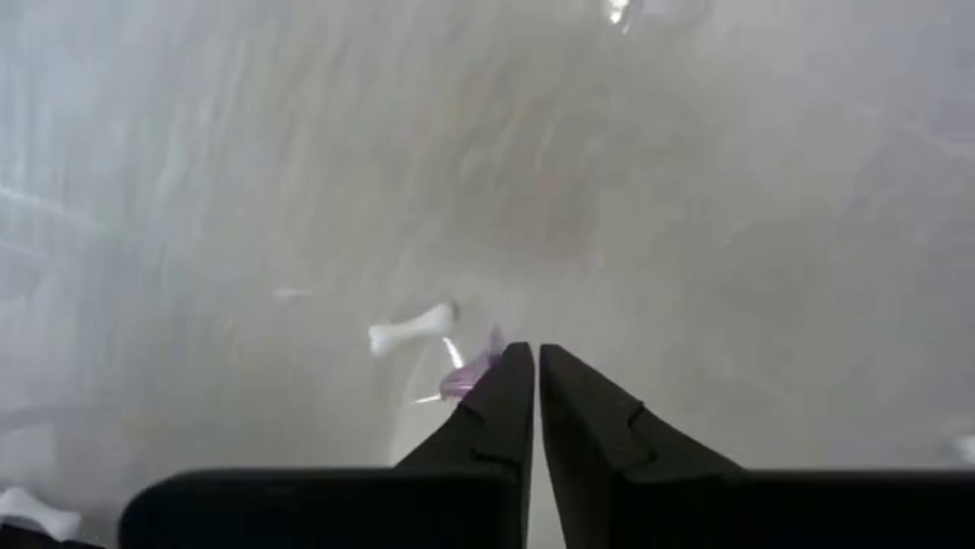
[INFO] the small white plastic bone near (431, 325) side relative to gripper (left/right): left
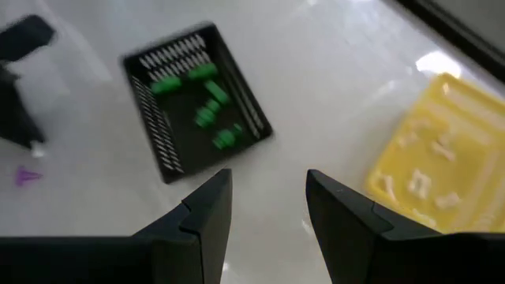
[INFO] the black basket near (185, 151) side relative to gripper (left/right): left
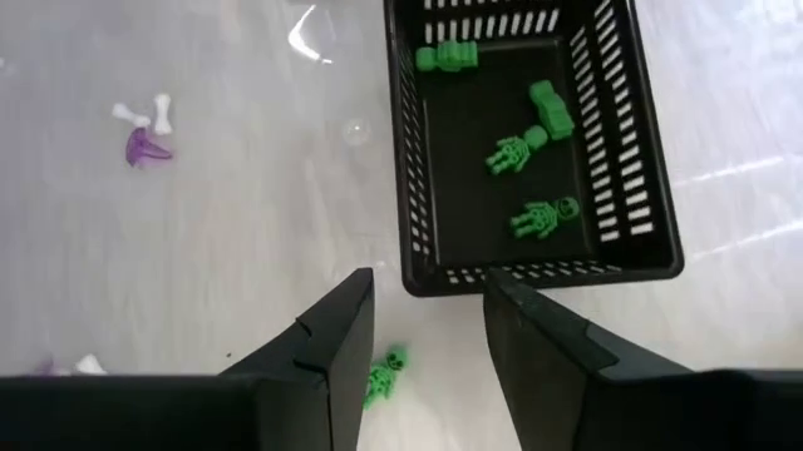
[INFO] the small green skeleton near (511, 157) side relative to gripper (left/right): right
